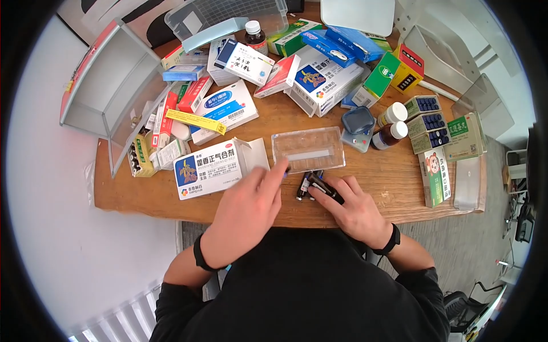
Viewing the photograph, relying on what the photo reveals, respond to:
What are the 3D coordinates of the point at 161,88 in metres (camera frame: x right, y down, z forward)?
(-0.341, -0.239, 0.407)

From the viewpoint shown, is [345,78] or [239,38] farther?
[239,38]

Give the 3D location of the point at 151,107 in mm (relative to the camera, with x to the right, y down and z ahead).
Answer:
(-293, -144, 325)

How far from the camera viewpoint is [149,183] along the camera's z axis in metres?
0.386

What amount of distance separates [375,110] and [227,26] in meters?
0.380

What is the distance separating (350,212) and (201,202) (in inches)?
12.02

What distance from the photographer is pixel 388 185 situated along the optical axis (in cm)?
33.5

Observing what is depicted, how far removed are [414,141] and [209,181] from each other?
1.557ft

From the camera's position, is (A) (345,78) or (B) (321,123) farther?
(B) (321,123)

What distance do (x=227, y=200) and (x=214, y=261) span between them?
10.0 centimetres

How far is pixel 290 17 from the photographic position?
15.96 inches

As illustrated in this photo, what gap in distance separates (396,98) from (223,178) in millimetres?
461

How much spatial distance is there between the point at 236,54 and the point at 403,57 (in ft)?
1.228

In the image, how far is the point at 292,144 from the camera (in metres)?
0.355

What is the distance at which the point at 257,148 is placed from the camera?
0.358m

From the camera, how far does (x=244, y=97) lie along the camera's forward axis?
13.80 inches

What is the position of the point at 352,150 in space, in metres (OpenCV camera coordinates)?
(0.165, -0.036, 0.347)

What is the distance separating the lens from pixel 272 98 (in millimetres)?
372

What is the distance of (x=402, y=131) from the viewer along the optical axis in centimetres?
24.2

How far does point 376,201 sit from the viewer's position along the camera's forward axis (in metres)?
0.337
